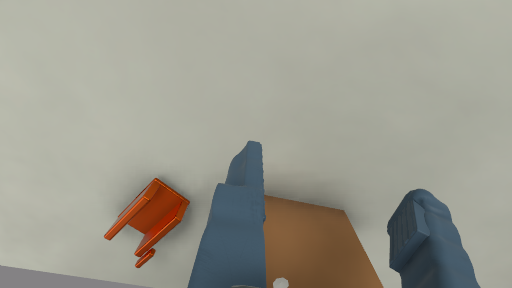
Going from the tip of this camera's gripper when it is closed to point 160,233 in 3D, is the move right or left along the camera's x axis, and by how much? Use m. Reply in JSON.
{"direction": "left", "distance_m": 0.093}

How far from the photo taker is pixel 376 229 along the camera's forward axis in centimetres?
24.7

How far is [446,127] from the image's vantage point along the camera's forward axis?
194mm

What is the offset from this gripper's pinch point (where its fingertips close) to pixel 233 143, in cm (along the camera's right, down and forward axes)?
(-2.2, -1.4, 5.2)

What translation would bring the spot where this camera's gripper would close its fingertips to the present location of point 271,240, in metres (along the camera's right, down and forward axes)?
(0.011, 0.064, 0.026)

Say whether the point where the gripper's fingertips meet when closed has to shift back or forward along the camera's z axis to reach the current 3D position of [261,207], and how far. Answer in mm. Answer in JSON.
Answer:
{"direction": "back", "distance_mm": 66}

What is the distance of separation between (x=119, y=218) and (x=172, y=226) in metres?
0.056

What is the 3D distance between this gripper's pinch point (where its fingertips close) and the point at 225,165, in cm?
6.9

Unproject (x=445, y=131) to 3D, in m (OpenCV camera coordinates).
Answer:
(0.170, -0.011, 0.196)

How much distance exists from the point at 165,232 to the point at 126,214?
3.9 cm

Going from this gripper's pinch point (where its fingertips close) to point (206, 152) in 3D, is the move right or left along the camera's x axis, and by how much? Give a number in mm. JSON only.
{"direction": "left", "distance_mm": 48}

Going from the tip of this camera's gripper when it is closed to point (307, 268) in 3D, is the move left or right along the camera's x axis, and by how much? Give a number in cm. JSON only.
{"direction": "right", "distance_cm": 3.7}

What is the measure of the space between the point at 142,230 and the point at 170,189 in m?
0.068

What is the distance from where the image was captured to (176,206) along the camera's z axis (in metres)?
0.224

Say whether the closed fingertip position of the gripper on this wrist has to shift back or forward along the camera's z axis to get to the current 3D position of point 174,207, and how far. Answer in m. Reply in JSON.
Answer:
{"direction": "forward", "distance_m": 0.078}

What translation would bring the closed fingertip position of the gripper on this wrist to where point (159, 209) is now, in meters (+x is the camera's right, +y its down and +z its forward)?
(-0.102, 0.055, 0.079)

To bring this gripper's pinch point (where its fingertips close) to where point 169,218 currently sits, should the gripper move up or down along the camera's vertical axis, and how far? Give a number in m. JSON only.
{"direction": "down", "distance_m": 0.059}

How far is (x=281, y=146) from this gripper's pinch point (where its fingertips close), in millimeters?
58

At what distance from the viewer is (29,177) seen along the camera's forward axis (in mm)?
219

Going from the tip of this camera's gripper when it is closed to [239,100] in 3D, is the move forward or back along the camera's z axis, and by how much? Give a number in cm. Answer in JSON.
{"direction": "forward", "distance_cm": 3.4}
